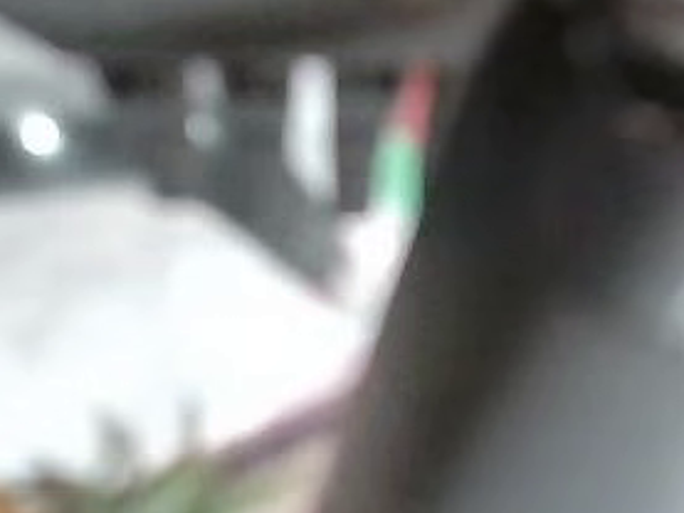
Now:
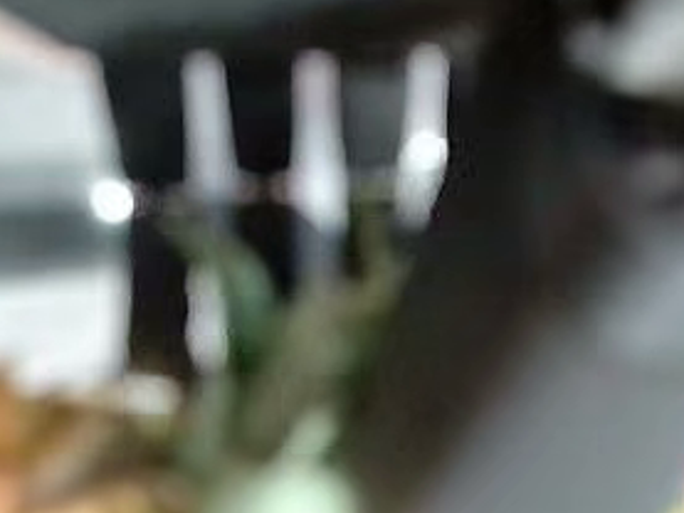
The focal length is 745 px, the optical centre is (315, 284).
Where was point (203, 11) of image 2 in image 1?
on the gripper
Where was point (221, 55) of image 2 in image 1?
on the gripper
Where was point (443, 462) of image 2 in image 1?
on the gripper
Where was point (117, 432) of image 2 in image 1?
moved
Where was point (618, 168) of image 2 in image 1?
on the gripper
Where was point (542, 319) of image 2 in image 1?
on the gripper
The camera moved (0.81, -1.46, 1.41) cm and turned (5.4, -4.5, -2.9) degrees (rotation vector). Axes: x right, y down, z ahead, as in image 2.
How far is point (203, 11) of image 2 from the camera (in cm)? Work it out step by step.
Match in image 1: it moves with the camera, so can't triangulate
Depth ≈ 6.5 cm
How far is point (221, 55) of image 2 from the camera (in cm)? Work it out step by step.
Match in image 1: it moves with the camera, so can't triangulate
Depth ≈ 7.6 cm
